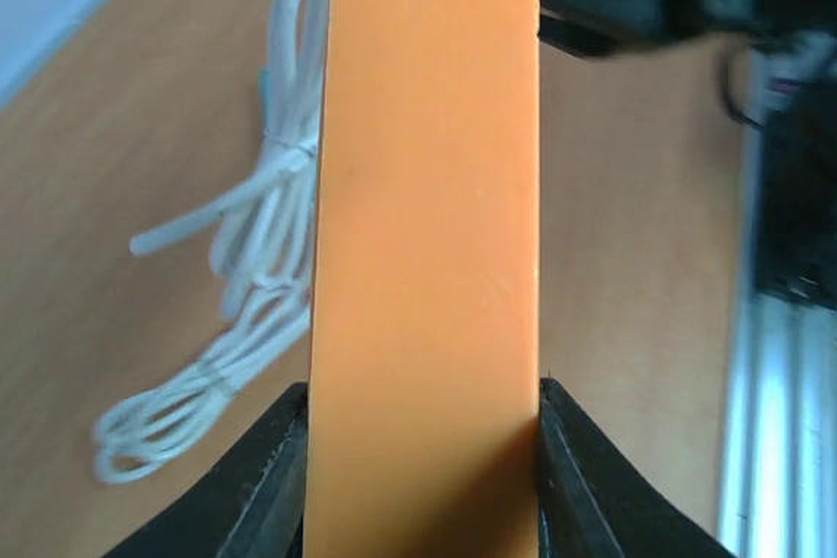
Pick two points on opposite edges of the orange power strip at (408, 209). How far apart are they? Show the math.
True size: about 3.1 cm
Endpoints: (318, 209), (537, 211)
Apparent size = sqrt((537 - 318)^2 + (211 - 209)^2) = 219 px
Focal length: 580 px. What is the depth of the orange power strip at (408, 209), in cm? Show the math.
Distance = focal length * true size / apparent size = 580 * 3.1 / 219 = 8.2 cm
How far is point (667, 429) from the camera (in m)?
0.41
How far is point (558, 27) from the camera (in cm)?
25.6
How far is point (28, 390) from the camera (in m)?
0.42
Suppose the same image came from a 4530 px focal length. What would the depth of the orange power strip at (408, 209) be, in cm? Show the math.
Distance = focal length * true size / apparent size = 4530 * 3.1 / 219 = 64.1 cm
